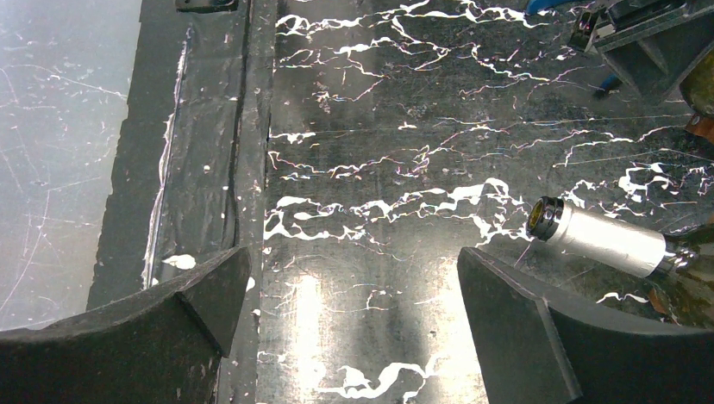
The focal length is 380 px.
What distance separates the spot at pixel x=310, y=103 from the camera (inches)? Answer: 14.5 in
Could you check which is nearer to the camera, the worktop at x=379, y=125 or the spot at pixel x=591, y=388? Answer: The spot at pixel x=591, y=388
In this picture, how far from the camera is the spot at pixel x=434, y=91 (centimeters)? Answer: 35.9 cm
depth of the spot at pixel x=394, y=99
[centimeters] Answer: 36.1 cm
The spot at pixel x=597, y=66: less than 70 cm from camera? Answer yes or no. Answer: Yes
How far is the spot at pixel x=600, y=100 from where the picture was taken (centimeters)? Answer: 34.1 cm
